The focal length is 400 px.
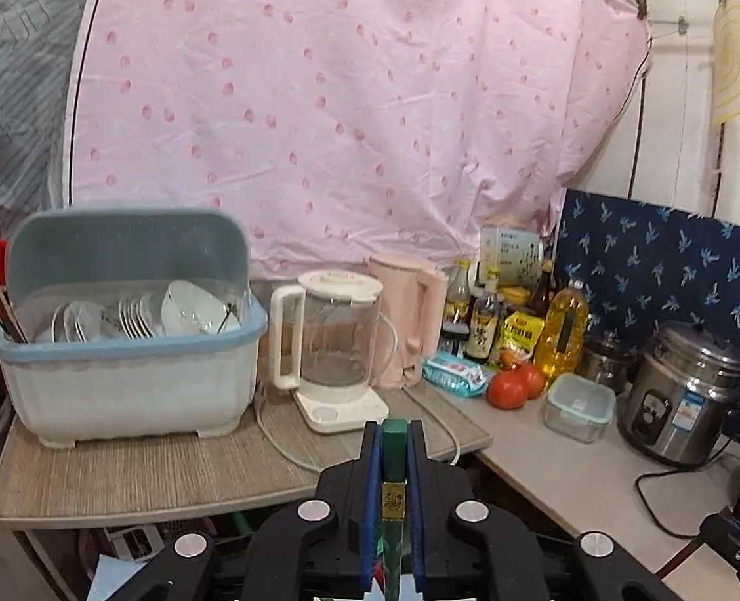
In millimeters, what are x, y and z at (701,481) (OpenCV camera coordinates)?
(672, 358, 550)

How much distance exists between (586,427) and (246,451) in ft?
2.026

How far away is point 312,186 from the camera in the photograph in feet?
2.500

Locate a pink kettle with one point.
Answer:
[412, 315]

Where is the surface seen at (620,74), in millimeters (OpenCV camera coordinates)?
(738, -703, 906)

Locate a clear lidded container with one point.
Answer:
(580, 407)

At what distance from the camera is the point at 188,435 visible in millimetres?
538

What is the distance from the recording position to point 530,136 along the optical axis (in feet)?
3.144

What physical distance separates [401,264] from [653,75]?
1.045m

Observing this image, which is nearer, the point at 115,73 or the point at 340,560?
the point at 340,560

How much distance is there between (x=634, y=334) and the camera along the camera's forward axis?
967 millimetres

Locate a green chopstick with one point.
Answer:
(393, 531)

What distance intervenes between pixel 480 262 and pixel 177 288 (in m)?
0.780

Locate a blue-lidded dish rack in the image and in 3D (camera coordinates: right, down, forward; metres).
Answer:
(130, 354), at (-0.286, 0.059, 0.418)

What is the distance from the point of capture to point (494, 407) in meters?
0.799

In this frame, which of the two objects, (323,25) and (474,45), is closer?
(323,25)

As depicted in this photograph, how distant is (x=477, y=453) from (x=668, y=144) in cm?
103.2

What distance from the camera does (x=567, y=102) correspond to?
0.940 metres

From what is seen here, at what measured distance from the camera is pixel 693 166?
822 millimetres

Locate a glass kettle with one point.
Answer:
[334, 348]

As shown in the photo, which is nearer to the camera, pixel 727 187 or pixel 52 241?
pixel 52 241

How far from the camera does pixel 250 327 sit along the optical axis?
51.7 cm
